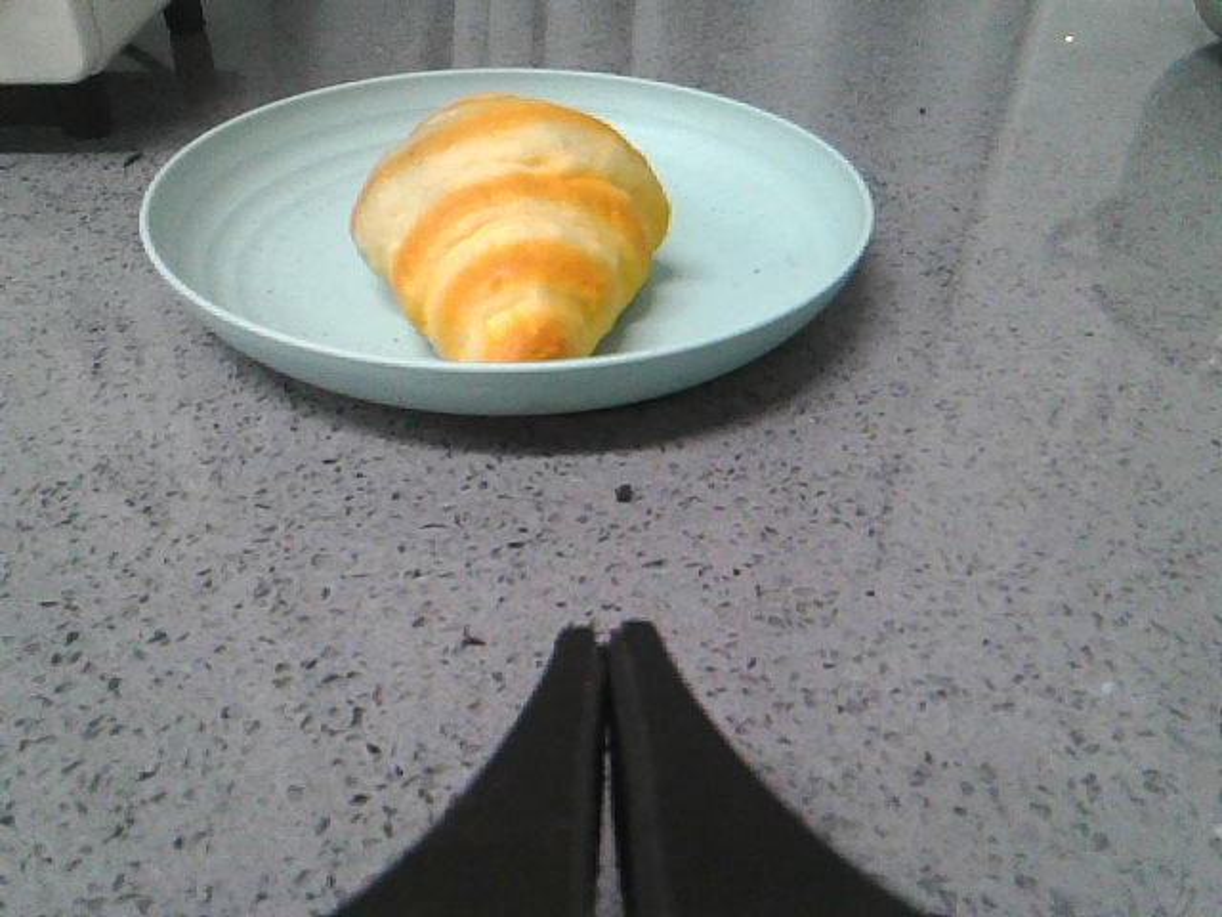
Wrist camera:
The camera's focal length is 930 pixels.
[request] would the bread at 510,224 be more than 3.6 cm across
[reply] Yes.
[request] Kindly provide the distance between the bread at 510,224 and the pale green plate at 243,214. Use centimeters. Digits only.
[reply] 10.9
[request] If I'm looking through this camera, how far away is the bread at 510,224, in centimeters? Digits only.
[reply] 21.9
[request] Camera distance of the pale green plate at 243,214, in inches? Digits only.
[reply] 11.1
